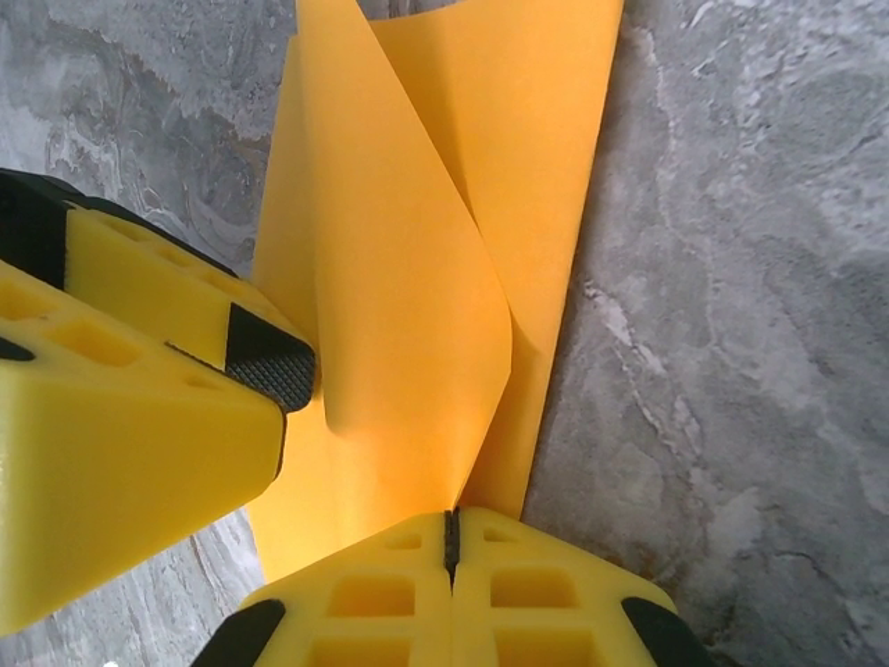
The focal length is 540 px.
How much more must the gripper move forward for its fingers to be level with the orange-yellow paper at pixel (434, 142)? 3.5 cm
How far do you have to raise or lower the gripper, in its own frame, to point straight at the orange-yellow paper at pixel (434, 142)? up by 6.1 cm
